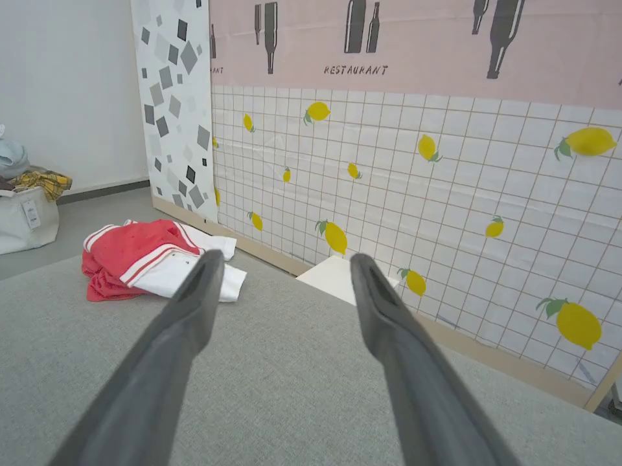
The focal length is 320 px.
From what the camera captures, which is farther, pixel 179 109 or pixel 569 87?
pixel 179 109

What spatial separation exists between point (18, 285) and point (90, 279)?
0.323 ft

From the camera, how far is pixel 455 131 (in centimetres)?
72.8

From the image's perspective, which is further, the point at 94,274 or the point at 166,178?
the point at 166,178

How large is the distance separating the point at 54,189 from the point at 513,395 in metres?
1.548

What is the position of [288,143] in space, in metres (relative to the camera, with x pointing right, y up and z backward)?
(-0.070, 0.279, -0.988)

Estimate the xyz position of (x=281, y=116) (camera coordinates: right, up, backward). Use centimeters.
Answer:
(-9.2, 35.9, -97.6)

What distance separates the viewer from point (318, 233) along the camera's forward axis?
102.6 centimetres

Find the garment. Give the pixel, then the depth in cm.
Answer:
(138, 255), 37.1 cm

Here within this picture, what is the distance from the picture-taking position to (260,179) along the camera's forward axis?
1.102 m

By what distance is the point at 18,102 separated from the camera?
129.7 centimetres

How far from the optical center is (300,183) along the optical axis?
1006mm

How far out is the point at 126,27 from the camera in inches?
61.22

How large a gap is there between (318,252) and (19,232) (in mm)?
1168

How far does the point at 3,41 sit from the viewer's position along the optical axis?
3.881ft

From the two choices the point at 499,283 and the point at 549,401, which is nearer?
the point at 549,401

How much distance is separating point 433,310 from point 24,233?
1.483 meters

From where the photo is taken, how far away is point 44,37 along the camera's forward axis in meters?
1.295
